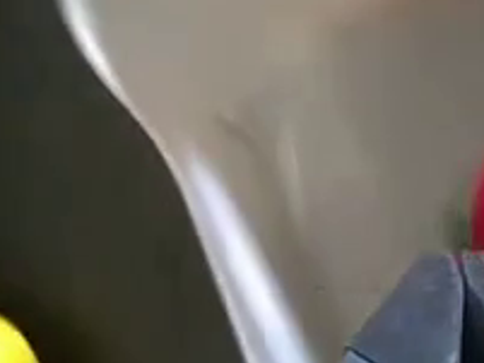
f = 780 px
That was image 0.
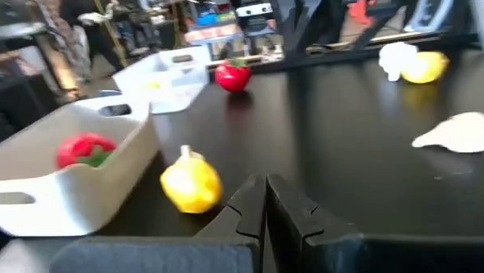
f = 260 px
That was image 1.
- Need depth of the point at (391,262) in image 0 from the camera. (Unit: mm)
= 182
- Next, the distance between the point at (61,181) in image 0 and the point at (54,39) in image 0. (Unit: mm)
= 38
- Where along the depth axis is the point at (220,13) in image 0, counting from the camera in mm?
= 159
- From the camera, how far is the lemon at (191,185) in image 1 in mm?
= 245
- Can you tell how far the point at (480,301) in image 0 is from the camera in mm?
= 84
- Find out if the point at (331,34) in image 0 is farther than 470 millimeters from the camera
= Nope
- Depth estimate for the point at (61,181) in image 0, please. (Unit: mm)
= 210
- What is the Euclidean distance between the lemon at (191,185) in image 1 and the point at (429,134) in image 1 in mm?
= 266
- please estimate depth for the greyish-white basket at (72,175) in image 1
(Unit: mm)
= 232
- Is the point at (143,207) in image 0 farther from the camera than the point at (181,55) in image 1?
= Nope
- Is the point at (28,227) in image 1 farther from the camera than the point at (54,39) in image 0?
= Yep
